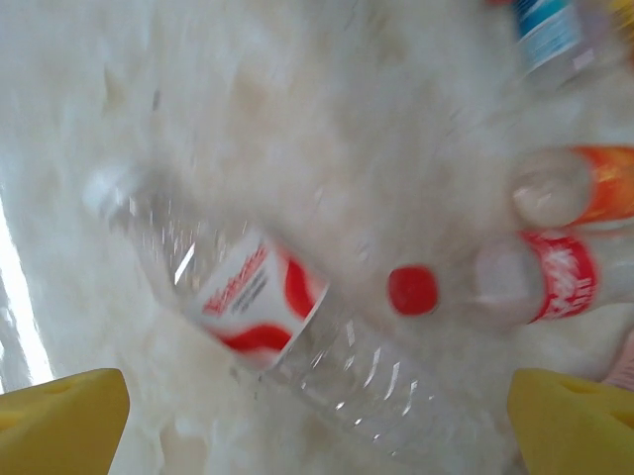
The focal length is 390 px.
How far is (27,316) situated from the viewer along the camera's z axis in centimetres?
20.4

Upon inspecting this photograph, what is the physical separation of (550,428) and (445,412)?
0.214 meters

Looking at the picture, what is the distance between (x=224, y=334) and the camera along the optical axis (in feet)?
0.584

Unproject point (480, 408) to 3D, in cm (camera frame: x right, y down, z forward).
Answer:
(11.9, 12.1, 28.2)

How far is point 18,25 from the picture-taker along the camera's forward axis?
215mm

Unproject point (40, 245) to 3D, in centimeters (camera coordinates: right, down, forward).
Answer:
(-15.0, 0.2, 20.9)

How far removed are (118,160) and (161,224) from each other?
0.044 meters

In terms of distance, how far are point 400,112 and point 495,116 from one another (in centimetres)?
8.6

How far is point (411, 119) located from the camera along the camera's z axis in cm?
28.6

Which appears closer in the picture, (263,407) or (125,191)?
(125,191)

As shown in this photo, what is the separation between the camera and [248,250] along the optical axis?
182 millimetres

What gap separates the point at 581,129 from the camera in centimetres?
33.7

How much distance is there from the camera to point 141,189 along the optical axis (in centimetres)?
18.6

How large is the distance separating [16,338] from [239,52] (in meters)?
0.210

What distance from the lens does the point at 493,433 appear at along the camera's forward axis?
0.928 ft

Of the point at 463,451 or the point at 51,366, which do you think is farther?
the point at 463,451

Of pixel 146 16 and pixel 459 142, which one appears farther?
pixel 459 142

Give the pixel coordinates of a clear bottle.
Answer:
(260, 298)
